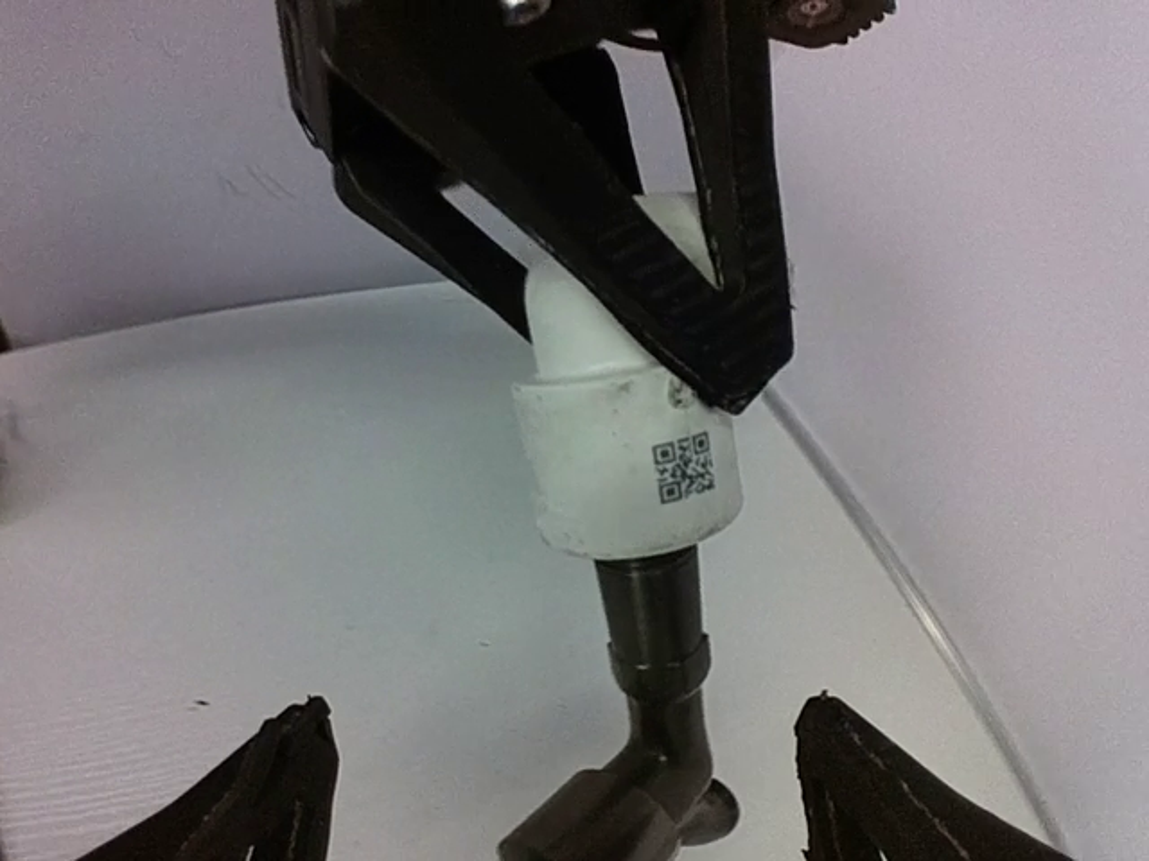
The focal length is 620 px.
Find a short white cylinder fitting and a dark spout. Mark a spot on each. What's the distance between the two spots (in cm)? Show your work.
Short white cylinder fitting: pixel (632, 458), depth ≈ 8.7 cm
Dark spout: pixel (656, 799), depth ≈ 9.8 cm
Difference across the image ≈ 6.3 cm
Depth difference = 9.8 - 8.7 = 1.1 cm
Distance = √(difference across the image² + depth difference²) = √(6.3² + 1.1²) = 6.4 cm
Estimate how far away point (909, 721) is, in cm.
41.9
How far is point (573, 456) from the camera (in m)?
0.089
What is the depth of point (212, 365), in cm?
43.8
